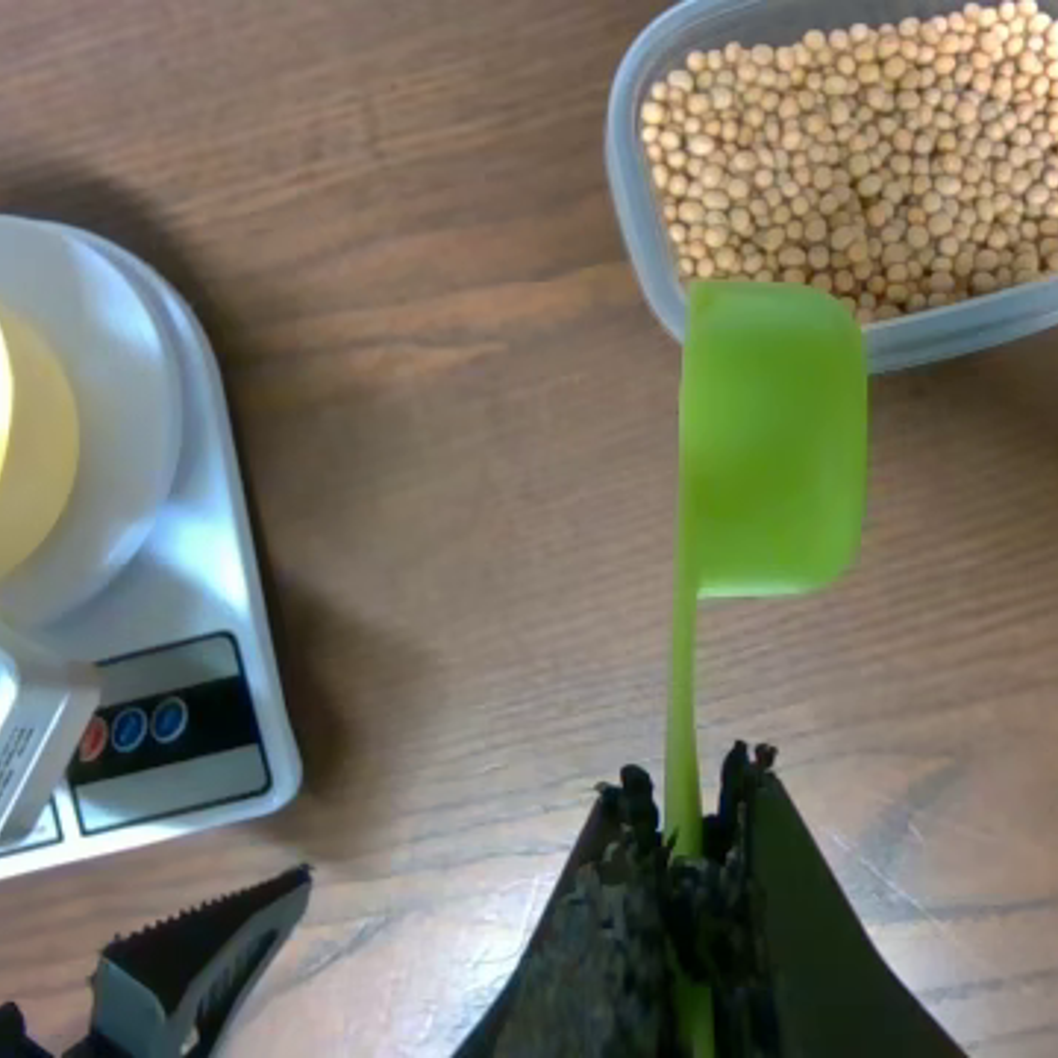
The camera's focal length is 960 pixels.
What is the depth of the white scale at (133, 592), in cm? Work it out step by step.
True size ≈ 20.2 cm
Edges: (97, 240), (121, 848)
Size in the image = √((121 - 97)² + (848 - 240)²) = 608 px
Distance from the camera = focal length × true size / size in the image = 960 × 20.2 / 608 = 31.9 cm
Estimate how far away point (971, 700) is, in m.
0.318
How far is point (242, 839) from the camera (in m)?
0.326
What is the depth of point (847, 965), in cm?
6.2
